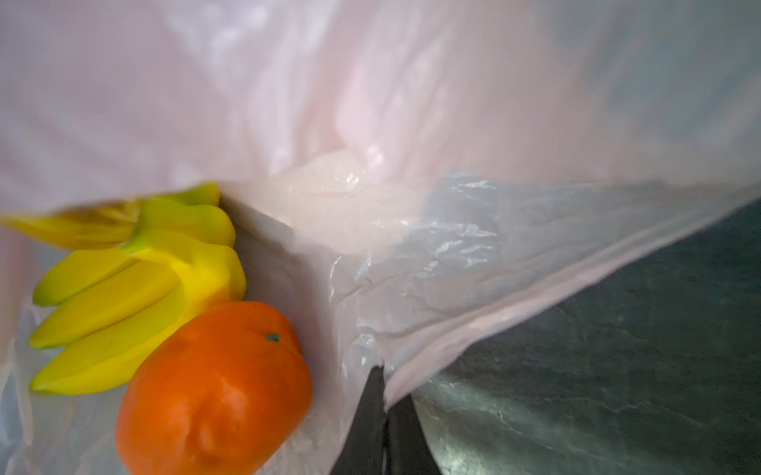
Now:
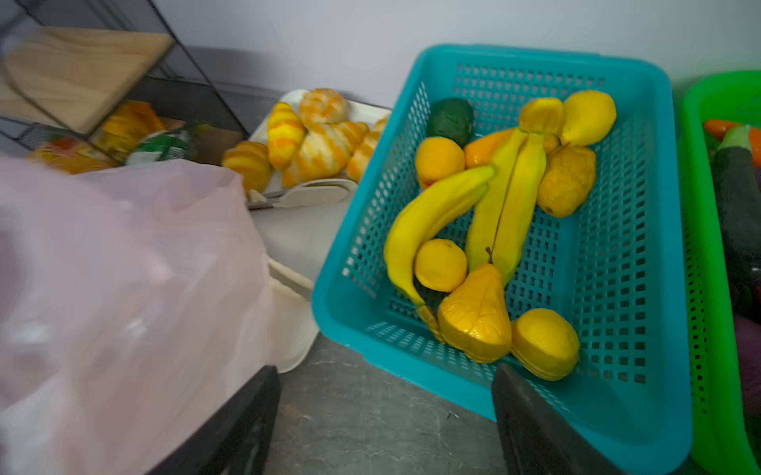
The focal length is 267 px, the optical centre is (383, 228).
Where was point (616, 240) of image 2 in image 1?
out of view
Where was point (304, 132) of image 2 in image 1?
out of view
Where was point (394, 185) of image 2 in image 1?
out of view
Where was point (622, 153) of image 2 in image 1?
out of view
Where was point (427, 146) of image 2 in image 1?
out of view
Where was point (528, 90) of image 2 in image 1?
out of view
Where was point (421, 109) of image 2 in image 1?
out of view
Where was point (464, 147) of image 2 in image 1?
out of view
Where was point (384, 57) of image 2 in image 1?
out of view
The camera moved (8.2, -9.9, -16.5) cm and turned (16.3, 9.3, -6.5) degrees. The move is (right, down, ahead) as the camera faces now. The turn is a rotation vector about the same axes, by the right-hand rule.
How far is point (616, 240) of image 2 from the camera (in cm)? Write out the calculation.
Same point in image 1: out of view, so can't triangulate
Depth by eye ≈ 24.7 cm
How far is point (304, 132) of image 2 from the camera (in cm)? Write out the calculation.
Same point in image 1: out of view, so can't triangulate
Depth by eye ≈ 43.9 cm
